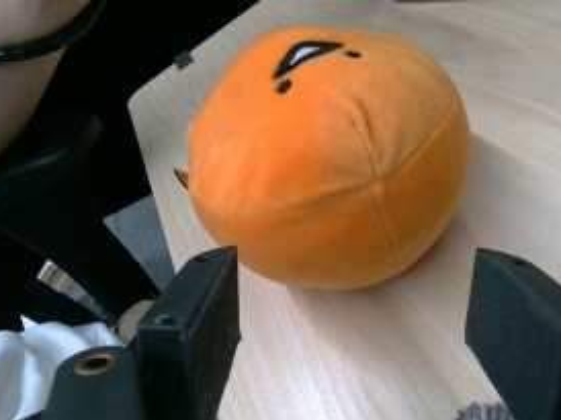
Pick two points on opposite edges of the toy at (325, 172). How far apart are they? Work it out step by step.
Real span: about 9.9 cm
Edge pixels: (311, 288), (343, 30)
Span in the image = sqrt((343 - 311)^2 + (288 - 30)^2) = 260 px
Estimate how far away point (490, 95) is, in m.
0.261
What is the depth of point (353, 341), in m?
0.202
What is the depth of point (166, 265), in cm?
148.0
